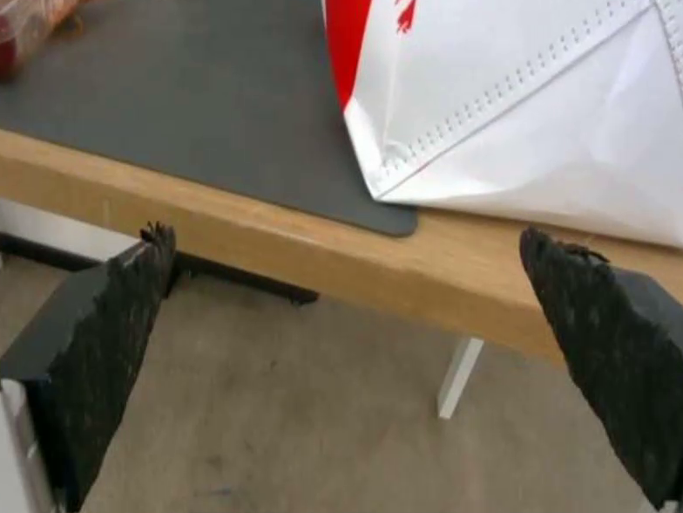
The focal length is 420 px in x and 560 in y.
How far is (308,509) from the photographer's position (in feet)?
2.968

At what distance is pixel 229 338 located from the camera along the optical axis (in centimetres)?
111.6

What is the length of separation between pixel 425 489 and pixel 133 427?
66.7 centimetres

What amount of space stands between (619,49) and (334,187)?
140 millimetres

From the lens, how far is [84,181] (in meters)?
0.202

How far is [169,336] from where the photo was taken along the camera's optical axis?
3.540 ft

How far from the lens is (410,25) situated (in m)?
0.192

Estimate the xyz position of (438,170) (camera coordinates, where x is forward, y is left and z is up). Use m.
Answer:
(0.220, -0.049, 0.033)

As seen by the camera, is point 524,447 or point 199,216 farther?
point 524,447

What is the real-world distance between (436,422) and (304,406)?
1.131ft

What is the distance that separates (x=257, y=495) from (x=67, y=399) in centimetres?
90.4

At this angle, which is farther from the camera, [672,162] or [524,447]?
[524,447]

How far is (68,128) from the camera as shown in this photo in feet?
0.725

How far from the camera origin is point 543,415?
1210 mm

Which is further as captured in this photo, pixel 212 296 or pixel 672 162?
pixel 212 296

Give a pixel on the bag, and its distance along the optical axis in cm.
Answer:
(541, 67), 19.6 cm

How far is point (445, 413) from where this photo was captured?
3.709 feet

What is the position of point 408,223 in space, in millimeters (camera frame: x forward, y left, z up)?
(225, -34, 13)
